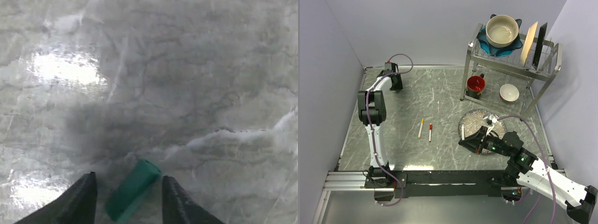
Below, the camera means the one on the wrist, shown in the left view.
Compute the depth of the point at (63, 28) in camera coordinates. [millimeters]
140 millimeters.
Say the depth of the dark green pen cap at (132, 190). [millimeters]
145 millimeters.
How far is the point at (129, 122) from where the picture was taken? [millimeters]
147 millimeters.
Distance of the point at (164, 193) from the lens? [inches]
5.0 inches.
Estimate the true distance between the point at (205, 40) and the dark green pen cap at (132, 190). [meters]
0.074 meters.
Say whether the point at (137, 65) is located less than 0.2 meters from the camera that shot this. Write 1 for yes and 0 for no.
1
